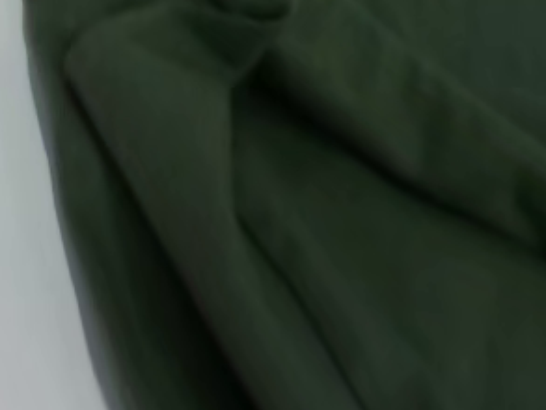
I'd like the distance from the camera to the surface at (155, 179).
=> 23.6 cm
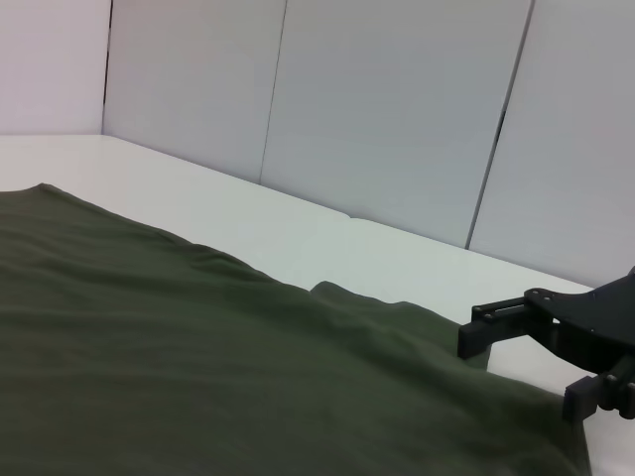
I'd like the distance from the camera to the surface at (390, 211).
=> 90.1 cm
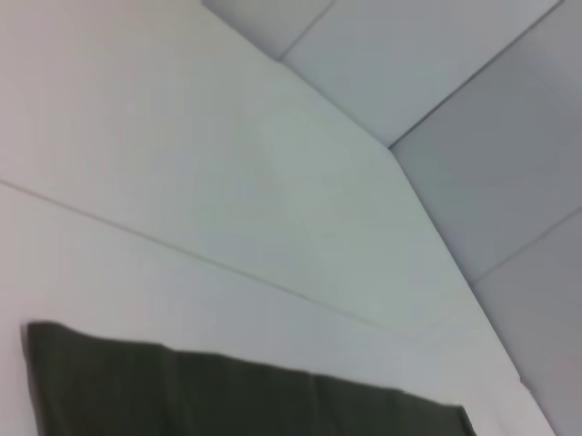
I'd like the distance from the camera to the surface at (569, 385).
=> 86.0 cm
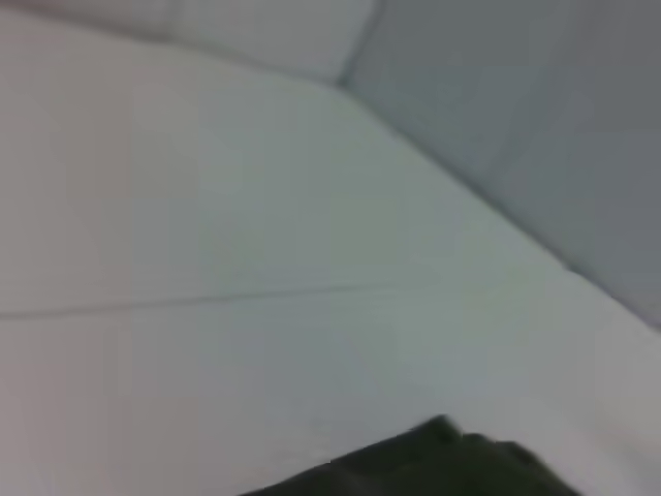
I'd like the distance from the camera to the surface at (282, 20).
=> 100.8 cm
